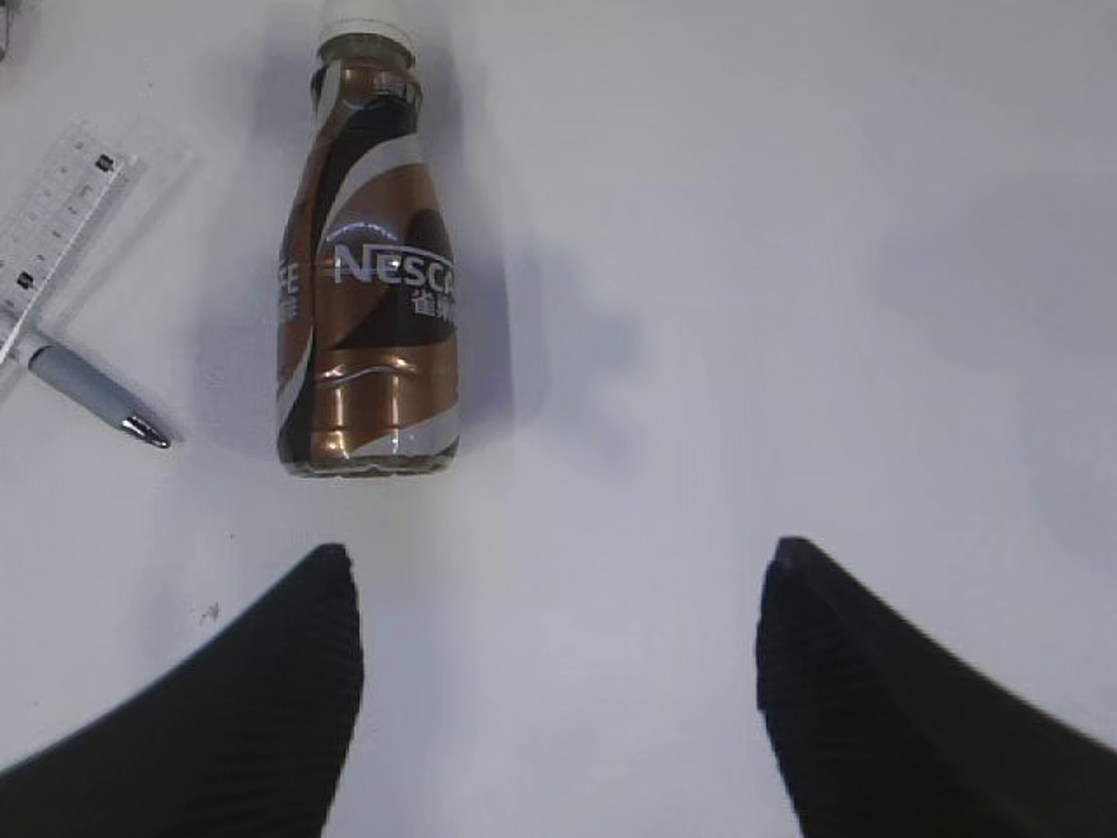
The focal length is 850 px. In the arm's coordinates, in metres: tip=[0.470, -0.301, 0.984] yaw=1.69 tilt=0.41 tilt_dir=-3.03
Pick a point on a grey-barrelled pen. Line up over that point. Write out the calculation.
Grey-barrelled pen: at (53, 362)
Going straight down, the gripper lands at: (541, 448)
Gap right in the picture ≈ -0.172 m
Gap up in the picture ≈ 0.033 m
Picture right, in the arm's axes = (cos(yaw), sin(yaw)) = (cos(1.69), sin(1.69)) = (-0.119, 0.993)
Picture up, in the arm's axes = (-sin(yaw), cos(yaw)) = (-0.993, -0.119)
Move = gap right × picture right + gap up × picture up = -0.172 × (-0.119, 0.993) + 0.033 × (-0.993, -0.119) = (-0.012, -0.175) m
Target = tip + move = (0.470, -0.301) + (-0.012, -0.175) = (0.458, -0.476) m
Length of the move = √((-0.012)² + (-0.175)²) = 0.175 m
Lined up before moving (within 0.02 m)? 0.175 ≥ 0.02, so no
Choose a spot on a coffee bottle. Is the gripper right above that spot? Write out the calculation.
Coffee bottle: at (367, 271)
Going straight down, the gripper lands at: (541, 448)
Gap right in the picture ≈ -0.053 m
Gap up in the picture ≈ 0.060 m
Picture right, in the arm's axes = (cos(yaw), sin(yaw)) = (cos(1.69), sin(1.69)) = (-0.119, 0.993)
Picture up, in the arm's axes = (-sin(yaw), cos(yaw)) = (-0.993, -0.119)
Move = gap right × picture right + gap up × picture up = -0.053 × (-0.119, 0.993) + 0.060 × (-0.993, -0.119) = (-0.053, -0.060) m
Target = tip + move = (0.470, -0.301) + (-0.053, -0.060) = (0.417, -0.361) m
Length of the move = √((-0.053)² + (-0.060)²) = 0.080 m
Lined up (within 0.02 m)? 0.080 ≥ 0.02, so no
